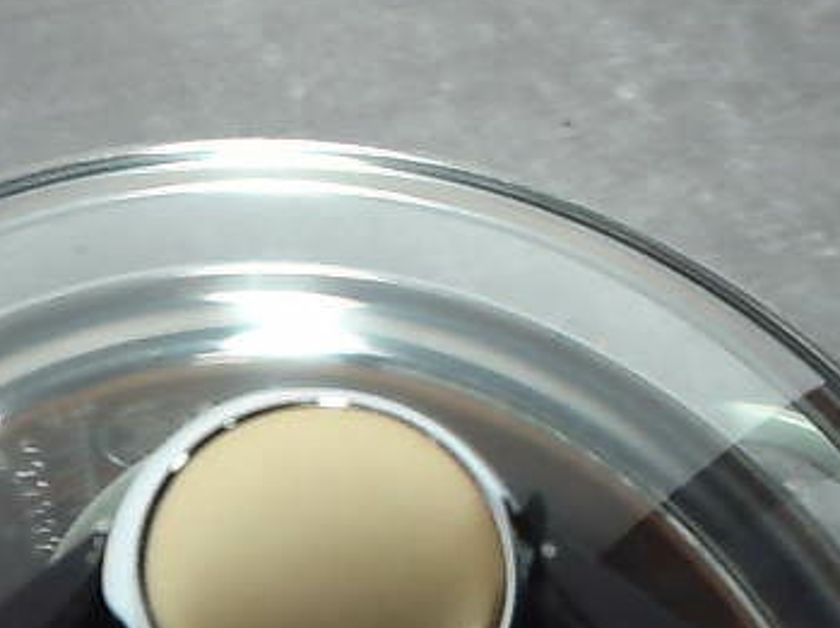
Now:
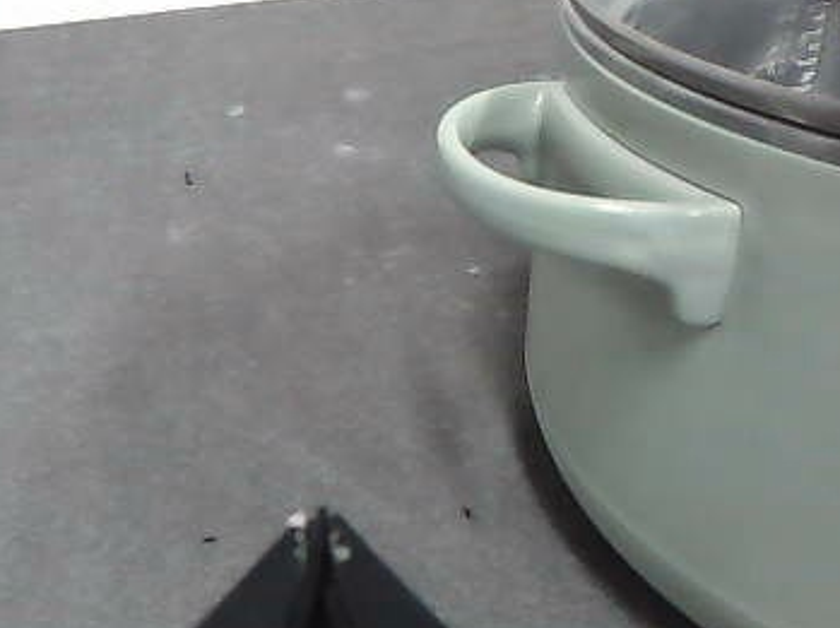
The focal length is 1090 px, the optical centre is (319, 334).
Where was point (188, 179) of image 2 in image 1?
out of view
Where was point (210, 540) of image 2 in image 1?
out of view
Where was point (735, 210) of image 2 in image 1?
out of view
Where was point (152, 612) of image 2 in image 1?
out of view
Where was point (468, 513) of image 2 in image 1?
out of view
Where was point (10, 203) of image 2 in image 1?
out of view
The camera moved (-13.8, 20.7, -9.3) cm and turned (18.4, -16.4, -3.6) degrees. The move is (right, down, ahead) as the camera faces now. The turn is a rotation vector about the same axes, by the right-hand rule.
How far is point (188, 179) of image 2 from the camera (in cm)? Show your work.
Same point in image 1: out of view, so can't triangulate
Estimated depth ≈ 51.5 cm
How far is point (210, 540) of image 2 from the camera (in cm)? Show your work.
Same point in image 1: out of view, so can't triangulate
Estimated depth ≈ 31.0 cm
